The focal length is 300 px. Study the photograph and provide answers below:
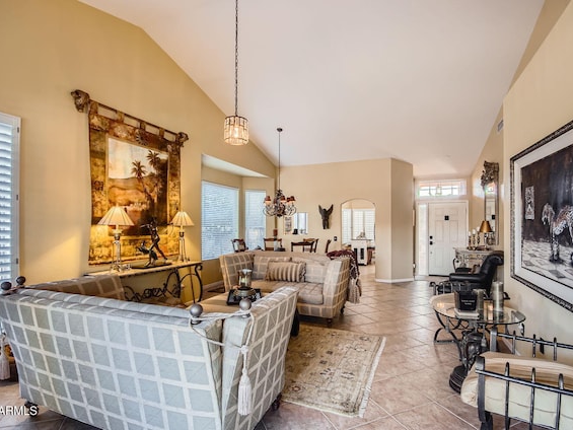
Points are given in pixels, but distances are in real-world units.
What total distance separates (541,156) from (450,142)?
14.5 ft

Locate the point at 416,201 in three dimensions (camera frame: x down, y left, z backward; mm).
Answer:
(-399, -3786, -8546)

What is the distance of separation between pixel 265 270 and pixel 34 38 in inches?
164

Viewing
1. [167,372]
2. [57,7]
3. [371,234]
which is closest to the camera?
[167,372]

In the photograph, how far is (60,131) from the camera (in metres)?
3.55

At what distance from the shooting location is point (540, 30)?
345 centimetres

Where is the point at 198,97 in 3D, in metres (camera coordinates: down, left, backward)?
(-2.28, 1.71, -5.78)

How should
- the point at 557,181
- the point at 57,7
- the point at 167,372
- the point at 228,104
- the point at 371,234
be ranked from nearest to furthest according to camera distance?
the point at 167,372
the point at 557,181
the point at 57,7
the point at 228,104
the point at 371,234

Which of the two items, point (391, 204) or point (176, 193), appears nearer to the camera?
point (176, 193)

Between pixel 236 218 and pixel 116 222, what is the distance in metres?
4.65

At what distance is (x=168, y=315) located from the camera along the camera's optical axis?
1.59m

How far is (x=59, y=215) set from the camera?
3519 millimetres

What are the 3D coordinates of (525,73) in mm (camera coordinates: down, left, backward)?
(-1339, -2267, -2764)

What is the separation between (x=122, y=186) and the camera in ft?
14.1

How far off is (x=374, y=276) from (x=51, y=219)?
7.32 m

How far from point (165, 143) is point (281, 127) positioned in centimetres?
276

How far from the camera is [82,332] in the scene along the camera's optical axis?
1772 mm

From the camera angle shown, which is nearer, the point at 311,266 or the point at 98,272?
the point at 98,272

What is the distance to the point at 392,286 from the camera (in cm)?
701

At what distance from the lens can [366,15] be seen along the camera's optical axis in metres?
3.84

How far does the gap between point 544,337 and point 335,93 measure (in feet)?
15.2

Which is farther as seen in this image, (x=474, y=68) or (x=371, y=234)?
(x=371, y=234)

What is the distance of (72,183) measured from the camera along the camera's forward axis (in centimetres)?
367
